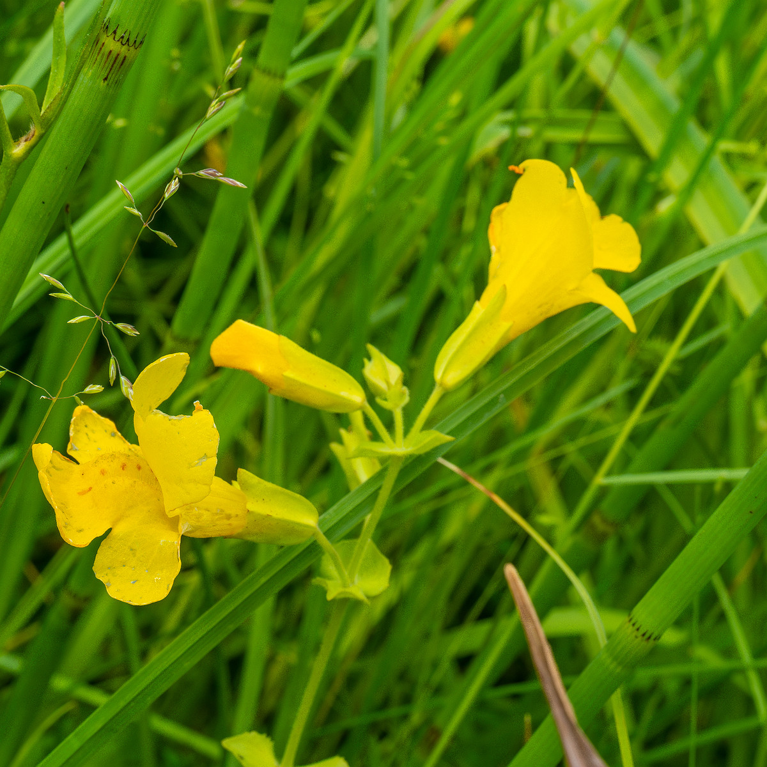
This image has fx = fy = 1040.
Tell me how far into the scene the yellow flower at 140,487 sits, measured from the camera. 5.5 in
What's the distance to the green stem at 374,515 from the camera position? 5.8 in
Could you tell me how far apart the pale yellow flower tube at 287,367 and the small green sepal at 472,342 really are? 1.1 in
